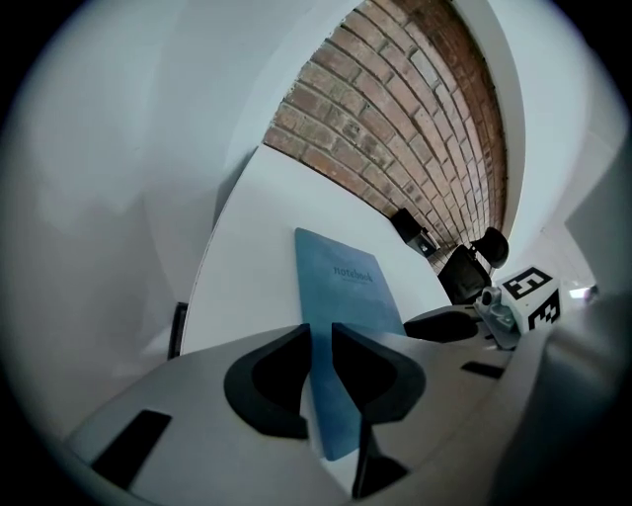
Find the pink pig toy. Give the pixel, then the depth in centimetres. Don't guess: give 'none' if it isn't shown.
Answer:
none
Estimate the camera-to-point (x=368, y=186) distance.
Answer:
Roughly 47 cm.
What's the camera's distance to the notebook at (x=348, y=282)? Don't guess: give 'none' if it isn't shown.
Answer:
17 cm, roughly.
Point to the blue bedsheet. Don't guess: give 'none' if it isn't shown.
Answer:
none
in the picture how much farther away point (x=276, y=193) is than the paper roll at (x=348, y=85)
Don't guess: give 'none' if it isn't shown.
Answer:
none
